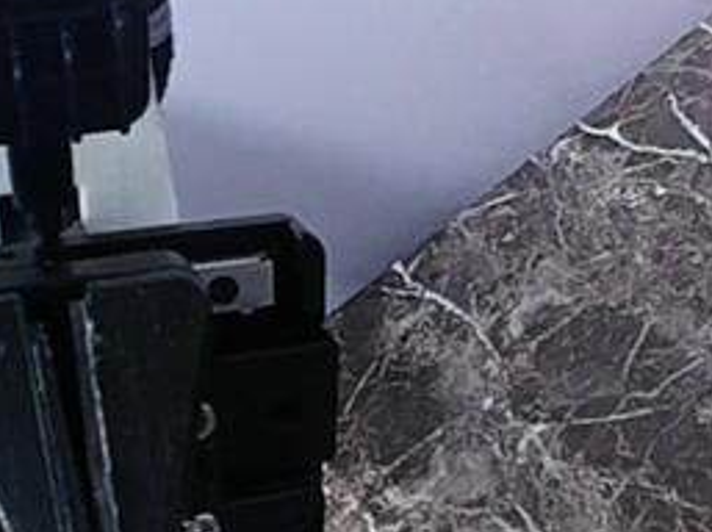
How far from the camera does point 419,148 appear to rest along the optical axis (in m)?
0.684

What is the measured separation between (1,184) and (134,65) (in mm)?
44

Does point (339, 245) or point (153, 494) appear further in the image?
point (339, 245)

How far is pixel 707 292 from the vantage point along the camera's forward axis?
45.4 centimetres

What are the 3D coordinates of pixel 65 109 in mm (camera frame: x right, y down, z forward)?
(-42, -24, 135)

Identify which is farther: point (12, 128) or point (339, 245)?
point (339, 245)

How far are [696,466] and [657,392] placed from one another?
2.04 inches

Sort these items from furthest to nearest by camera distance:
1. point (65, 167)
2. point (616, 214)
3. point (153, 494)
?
point (616, 214)
point (65, 167)
point (153, 494)

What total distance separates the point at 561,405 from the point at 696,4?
1.277ft

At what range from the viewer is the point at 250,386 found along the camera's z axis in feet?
0.579

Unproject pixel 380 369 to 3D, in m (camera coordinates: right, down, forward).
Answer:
(0.015, 0.063, 0.576)

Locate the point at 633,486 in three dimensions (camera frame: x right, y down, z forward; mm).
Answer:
(122, 92, 394)

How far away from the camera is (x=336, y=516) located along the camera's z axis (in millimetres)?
497

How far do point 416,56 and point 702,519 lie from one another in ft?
1.307

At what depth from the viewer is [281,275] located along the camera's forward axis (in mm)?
177

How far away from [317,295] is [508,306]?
0.380m

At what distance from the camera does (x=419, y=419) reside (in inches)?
20.39

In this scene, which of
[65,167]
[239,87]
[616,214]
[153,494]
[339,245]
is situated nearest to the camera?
[153,494]

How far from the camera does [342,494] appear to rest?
508 millimetres

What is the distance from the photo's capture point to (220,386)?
0.175m

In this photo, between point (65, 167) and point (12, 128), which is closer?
point (12, 128)

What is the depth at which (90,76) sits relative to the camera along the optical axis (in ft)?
0.437

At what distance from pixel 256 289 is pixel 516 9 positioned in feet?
1.770
